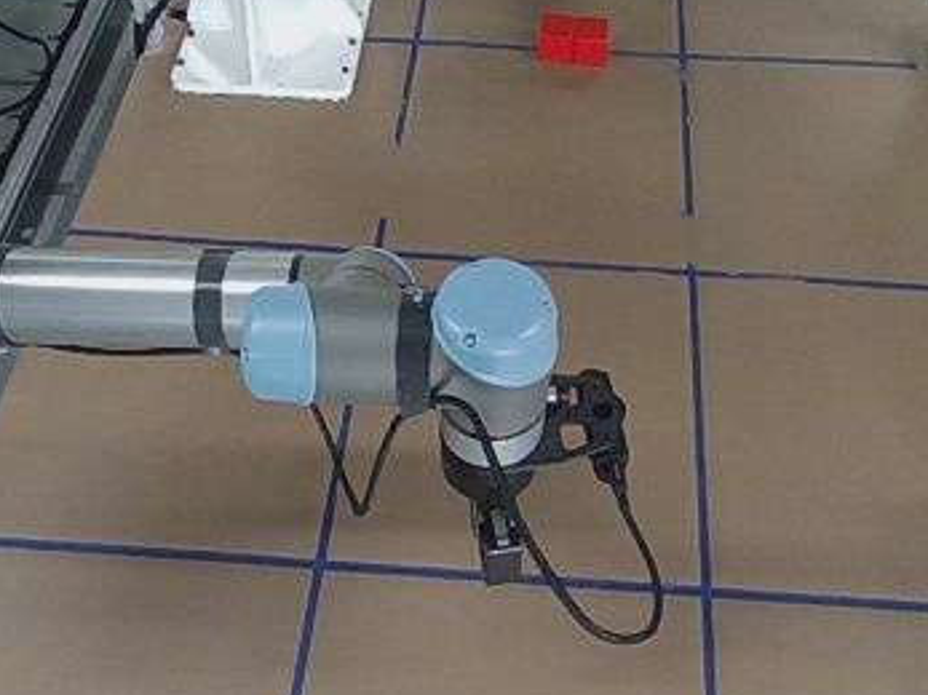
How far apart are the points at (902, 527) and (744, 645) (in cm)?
22.2
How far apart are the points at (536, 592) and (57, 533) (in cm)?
50.9
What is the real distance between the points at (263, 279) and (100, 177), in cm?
71.4
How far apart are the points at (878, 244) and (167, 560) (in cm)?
92.9
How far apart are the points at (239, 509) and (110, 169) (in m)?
0.542
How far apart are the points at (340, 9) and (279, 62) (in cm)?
11.9
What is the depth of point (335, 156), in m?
1.350
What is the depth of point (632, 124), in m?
1.391
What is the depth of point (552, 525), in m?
1.039
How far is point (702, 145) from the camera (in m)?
1.365
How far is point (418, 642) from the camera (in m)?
0.980
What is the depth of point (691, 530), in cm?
104.6
